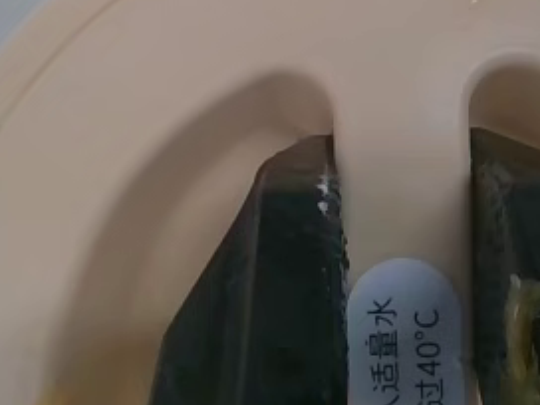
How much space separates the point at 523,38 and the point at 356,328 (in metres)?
0.040

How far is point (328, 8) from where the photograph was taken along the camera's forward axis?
0.093 meters

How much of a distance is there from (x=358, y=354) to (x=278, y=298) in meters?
0.018

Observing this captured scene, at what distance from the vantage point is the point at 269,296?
70mm

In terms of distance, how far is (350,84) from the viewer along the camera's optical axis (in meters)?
0.091

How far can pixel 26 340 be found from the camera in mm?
98

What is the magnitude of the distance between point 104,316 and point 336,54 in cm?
4.4

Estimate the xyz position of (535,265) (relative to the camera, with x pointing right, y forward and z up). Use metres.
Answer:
(0.024, 0.071, -0.006)

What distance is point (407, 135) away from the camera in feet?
0.290

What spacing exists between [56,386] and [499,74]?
6.5 centimetres

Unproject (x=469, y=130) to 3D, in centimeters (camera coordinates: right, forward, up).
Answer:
(2.4, 9.4, 0.9)

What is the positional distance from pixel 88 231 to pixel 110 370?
18 millimetres

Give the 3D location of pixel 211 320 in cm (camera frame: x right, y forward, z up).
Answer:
(-0.5, 7.3, -1.0)

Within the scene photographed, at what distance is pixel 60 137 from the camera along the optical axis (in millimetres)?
99

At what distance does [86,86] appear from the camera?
9.8cm

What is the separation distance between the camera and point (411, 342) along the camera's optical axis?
3.31 inches

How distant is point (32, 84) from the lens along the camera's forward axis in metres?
0.101

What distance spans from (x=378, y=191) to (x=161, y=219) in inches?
1.19
